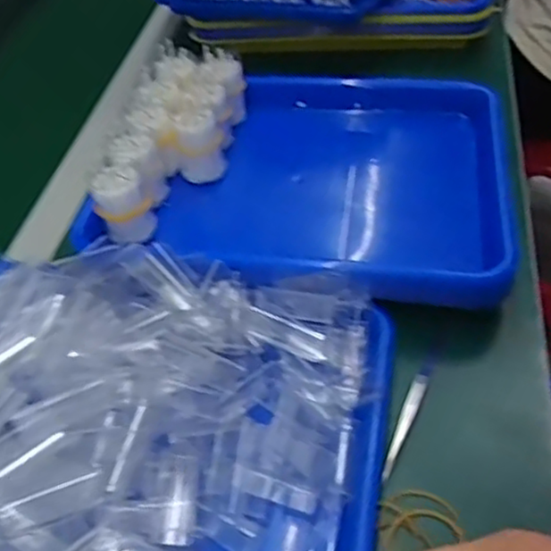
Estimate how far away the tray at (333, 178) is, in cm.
57.4
